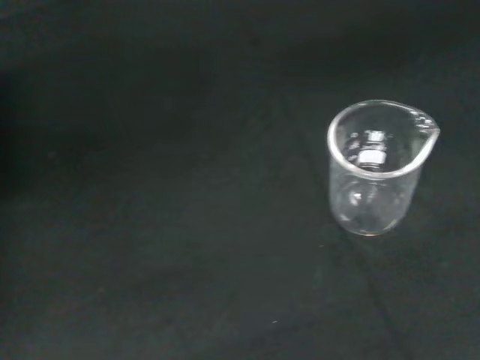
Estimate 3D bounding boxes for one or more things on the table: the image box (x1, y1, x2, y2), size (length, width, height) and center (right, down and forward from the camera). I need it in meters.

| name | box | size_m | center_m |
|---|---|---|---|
| clear glass beaker | [327, 100, 440, 236] | [0.051, 0.051, 0.078] | [0.081, -0.004, 0.280] |

